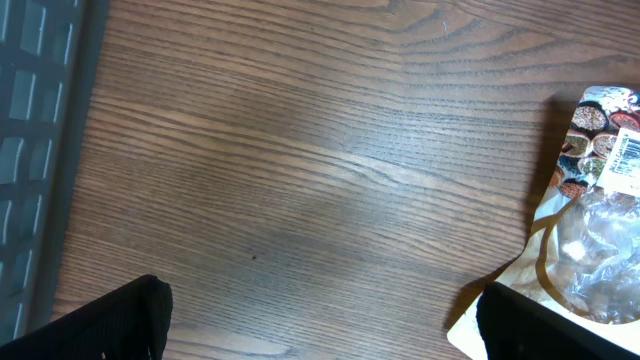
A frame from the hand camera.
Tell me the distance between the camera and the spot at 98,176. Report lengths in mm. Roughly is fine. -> Roughly 253 mm
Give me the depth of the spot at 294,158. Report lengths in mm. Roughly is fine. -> Roughly 252 mm
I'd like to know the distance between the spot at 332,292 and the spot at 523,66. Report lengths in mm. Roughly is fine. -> Roughly 229 mm
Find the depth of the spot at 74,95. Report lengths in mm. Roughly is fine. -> Roughly 239 mm
